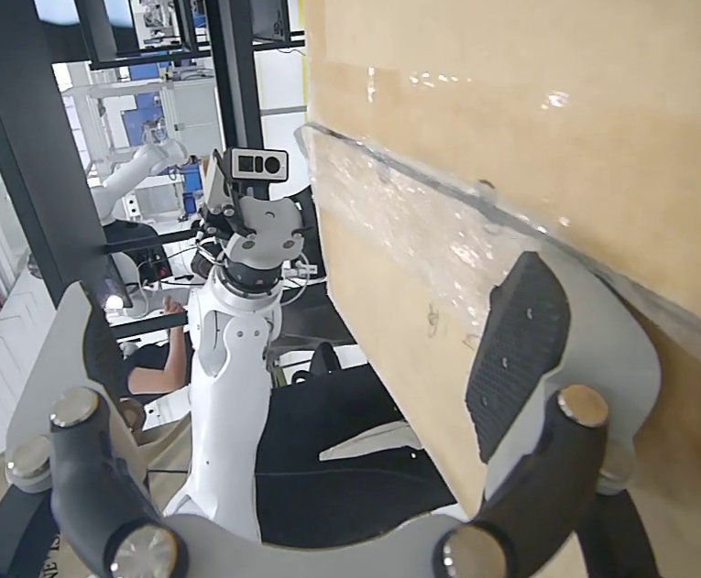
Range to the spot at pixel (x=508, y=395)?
Close to 8.4 centimetres.

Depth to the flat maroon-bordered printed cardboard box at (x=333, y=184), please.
No flat maroon-bordered printed cardboard box in view, so I can't say.

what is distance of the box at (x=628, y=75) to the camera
Approximately 8.2 centimetres.

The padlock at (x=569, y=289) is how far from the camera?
I can't tell, because I don't see any padlock.

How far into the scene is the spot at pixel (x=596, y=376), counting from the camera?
Approximately 7.9 centimetres.

